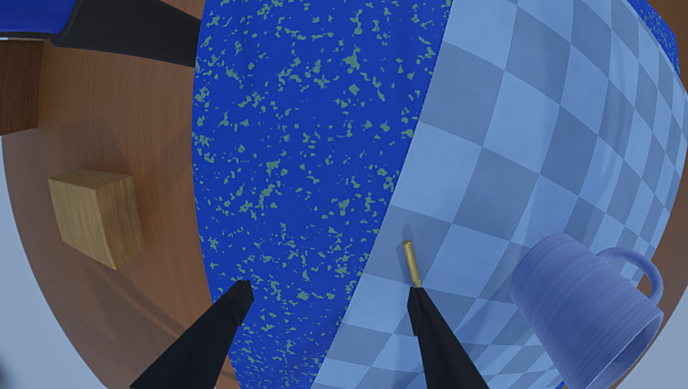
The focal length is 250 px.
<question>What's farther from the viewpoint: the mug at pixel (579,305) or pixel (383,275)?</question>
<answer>pixel (383,275)</answer>
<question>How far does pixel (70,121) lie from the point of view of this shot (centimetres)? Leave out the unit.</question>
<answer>77.4</answer>
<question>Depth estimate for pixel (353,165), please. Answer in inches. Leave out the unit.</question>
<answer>5.7</answer>
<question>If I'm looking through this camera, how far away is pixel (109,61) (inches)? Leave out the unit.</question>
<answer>26.8</answer>
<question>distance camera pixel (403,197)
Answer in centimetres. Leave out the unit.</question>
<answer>14.7</answer>
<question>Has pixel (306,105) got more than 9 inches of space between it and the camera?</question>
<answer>no</answer>
